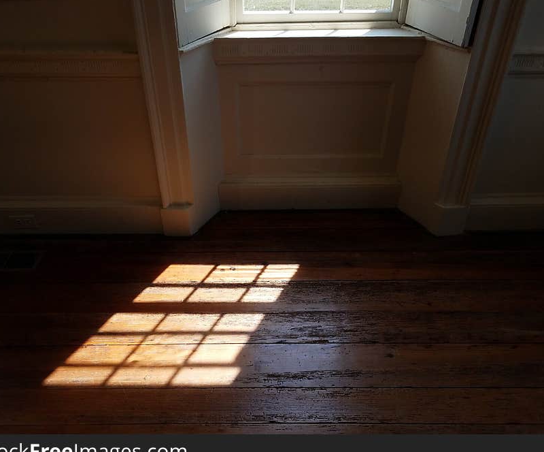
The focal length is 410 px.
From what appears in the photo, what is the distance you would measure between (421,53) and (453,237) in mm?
988

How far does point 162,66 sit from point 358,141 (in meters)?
1.16

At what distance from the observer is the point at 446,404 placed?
4.62 ft

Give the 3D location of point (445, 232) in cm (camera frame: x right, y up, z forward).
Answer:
(96, -4, 229)

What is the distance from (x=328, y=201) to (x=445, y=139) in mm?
751

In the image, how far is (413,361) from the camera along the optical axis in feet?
5.11

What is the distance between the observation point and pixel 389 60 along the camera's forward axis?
7.07 feet

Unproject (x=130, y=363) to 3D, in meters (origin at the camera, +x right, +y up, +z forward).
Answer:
(-0.53, -0.52, 1.55)

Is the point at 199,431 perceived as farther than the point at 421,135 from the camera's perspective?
No

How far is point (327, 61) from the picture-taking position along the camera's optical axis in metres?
2.15

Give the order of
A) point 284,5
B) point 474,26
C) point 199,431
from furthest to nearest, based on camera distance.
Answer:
point 284,5
point 474,26
point 199,431

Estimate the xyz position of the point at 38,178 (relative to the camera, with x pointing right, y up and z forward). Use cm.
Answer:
(-123, 25, 217)

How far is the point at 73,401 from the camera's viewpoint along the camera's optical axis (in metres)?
1.41

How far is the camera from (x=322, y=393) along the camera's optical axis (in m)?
1.44

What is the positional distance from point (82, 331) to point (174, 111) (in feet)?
3.46

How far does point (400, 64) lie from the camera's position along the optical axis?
85.8 inches

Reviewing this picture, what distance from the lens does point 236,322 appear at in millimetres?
1720

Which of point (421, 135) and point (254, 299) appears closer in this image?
point (254, 299)

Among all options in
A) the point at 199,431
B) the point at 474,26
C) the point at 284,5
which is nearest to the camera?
the point at 199,431

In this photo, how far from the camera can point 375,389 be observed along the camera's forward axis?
4.78ft

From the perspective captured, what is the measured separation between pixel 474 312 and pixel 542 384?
1.23 feet

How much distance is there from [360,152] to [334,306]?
1.04 meters
